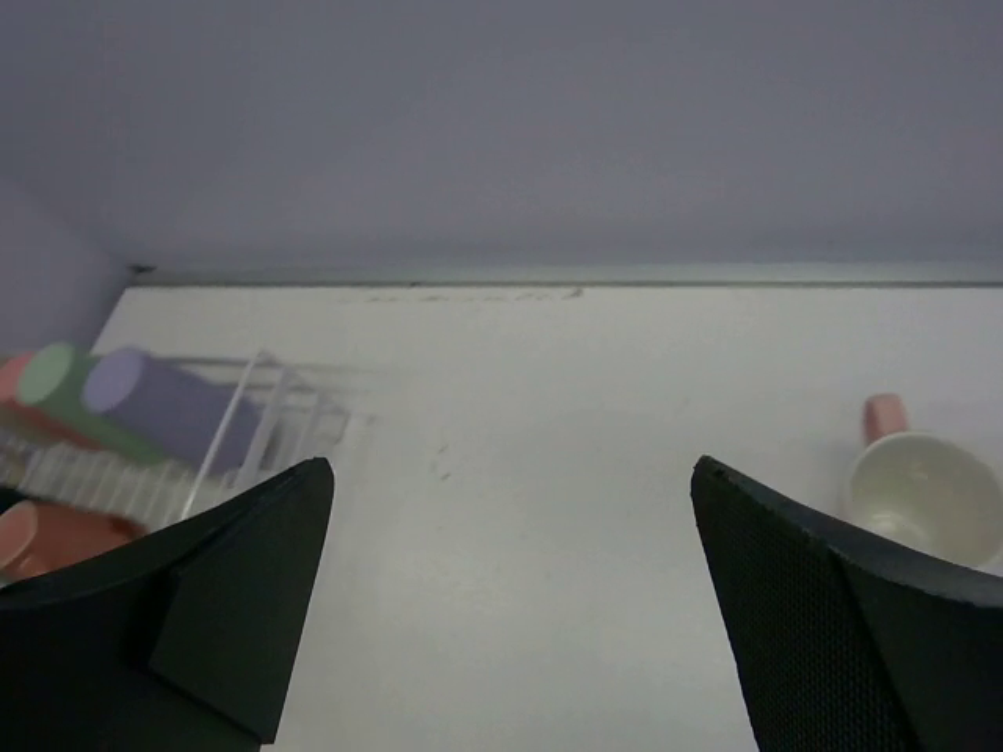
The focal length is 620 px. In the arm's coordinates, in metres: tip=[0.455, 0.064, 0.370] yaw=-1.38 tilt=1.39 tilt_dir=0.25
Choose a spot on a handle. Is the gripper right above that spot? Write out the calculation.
Handle: pixel (886, 415)
Going straight down, the gripper lands at: (658, 637)
Offset right in the picture ≈ 0.172 m
Offset up in the picture ≈ 0.126 m
Picture right, in the arm's axes = (cos(yaw), sin(yaw)) = (cos(-1.38), sin(-1.38)) = (0.190, -0.982)
Picture up, in the arm's axes = (-sin(yaw), cos(yaw)) = (0.982, 0.190)
Move = offset right · picture right + offset up · picture up = 0.172 · (0.190, -0.982) + 0.126 · (0.982, 0.190) = (0.156, -0.145) m
Target = tip + move = (0.455, 0.064) + (0.156, -0.145) = (0.611, -0.081) m
Length of the move = √(0.156² + (-0.145)²) = 0.213 m
Lined up (within 0.02 m)? 0.213 ≥ 0.02, so no
